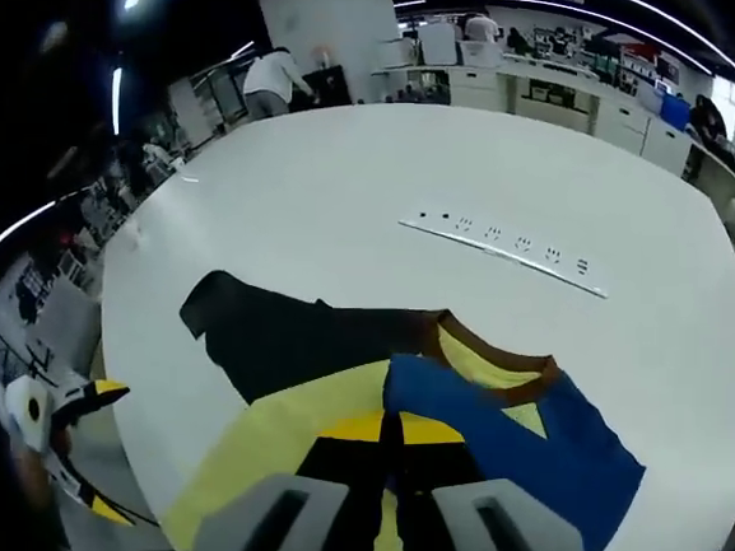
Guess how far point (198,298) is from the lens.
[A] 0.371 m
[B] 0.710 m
A
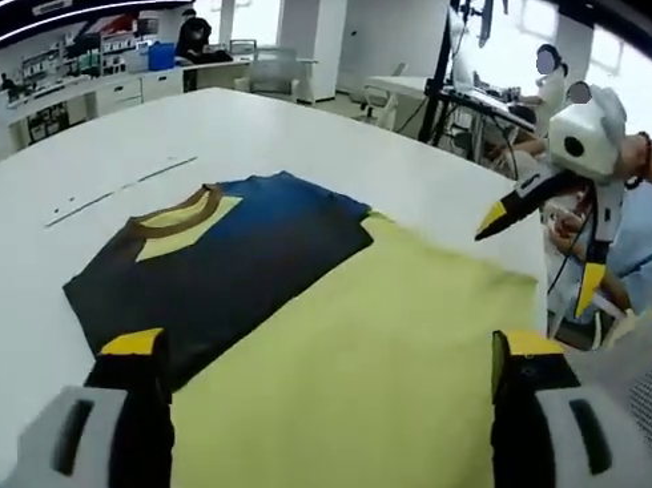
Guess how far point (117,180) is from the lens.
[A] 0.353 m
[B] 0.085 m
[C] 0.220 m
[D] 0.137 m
A
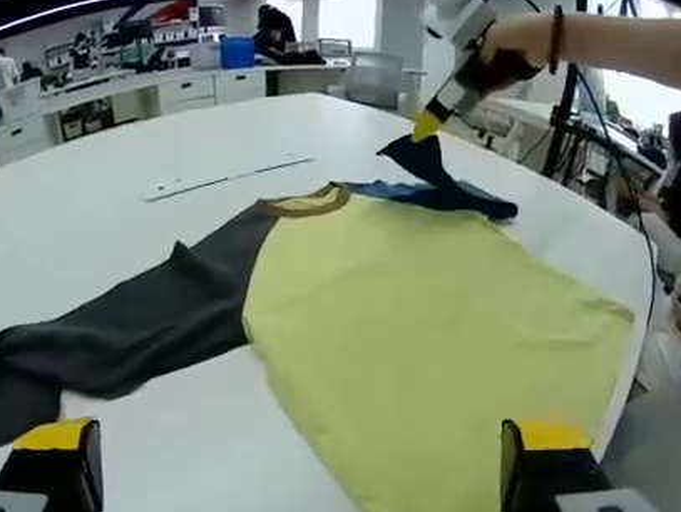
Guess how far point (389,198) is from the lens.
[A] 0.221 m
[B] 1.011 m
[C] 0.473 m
C
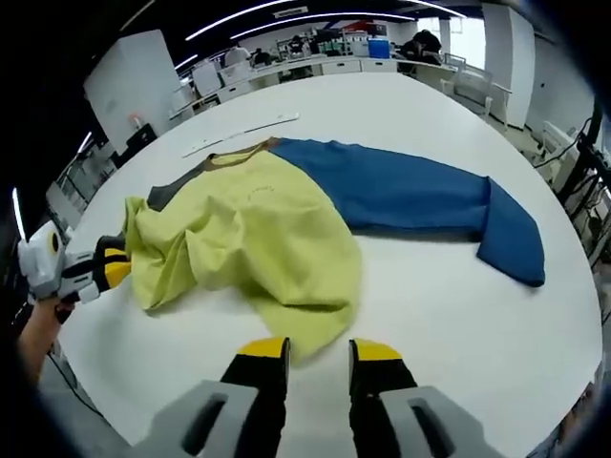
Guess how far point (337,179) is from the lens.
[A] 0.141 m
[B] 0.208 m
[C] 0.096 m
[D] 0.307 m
B
